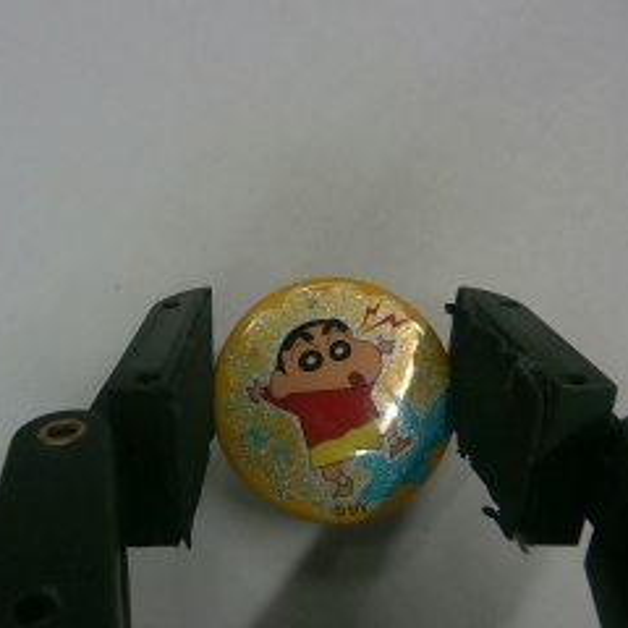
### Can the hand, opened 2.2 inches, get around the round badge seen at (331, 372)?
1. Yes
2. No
1

